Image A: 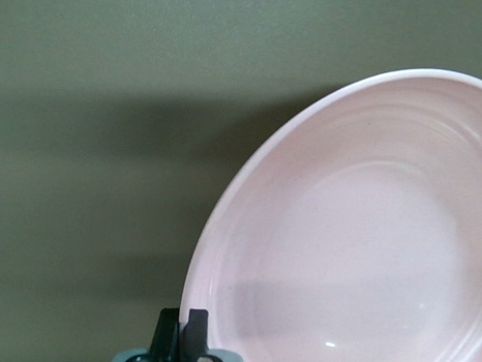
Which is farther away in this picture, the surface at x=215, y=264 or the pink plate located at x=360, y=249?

pink plate located at x=360, y=249

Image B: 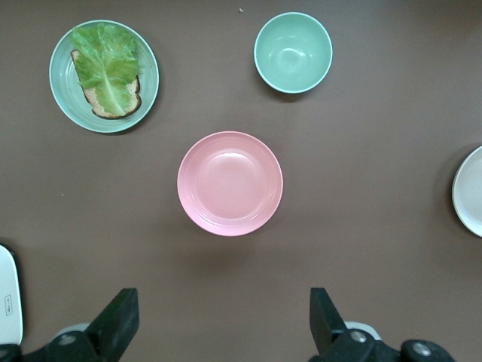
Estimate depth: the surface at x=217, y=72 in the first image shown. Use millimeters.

198

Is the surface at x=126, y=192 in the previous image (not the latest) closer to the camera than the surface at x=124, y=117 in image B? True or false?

true

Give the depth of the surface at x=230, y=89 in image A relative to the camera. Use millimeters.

201

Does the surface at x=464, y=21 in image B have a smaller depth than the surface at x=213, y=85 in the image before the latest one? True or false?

false

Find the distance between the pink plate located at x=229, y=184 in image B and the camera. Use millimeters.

573

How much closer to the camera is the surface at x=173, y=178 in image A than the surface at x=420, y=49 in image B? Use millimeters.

340

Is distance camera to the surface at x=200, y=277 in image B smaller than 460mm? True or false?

false

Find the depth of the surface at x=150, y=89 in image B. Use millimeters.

549

